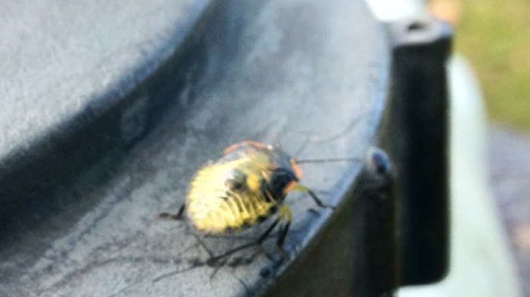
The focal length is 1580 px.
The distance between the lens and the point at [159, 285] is 0.12 meters.
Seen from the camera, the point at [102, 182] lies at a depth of 0.12 meters.
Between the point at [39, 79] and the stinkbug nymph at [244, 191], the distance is 0.02 meters.
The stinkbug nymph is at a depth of 0.12 meters.
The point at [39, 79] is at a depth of 0.12 meters.
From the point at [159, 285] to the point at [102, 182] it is 0.01 meters.
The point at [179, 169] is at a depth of 0.13 meters.
